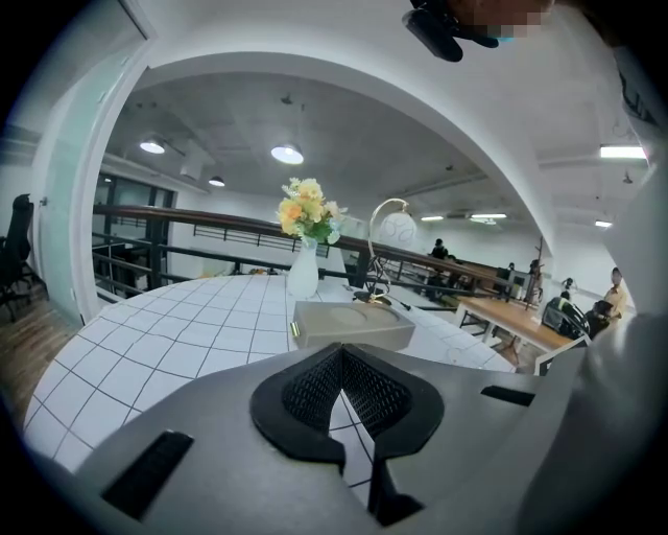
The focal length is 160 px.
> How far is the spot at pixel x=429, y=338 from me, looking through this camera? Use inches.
~15.6 inches.
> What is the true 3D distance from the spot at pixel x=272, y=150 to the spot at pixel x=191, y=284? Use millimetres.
~2361 millimetres.
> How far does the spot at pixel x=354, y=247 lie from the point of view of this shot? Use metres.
~0.904 metres.
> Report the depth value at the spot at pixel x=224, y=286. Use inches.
~16.7 inches.
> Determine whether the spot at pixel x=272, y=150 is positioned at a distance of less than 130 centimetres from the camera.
No.
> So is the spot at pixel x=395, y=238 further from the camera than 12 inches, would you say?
Yes.
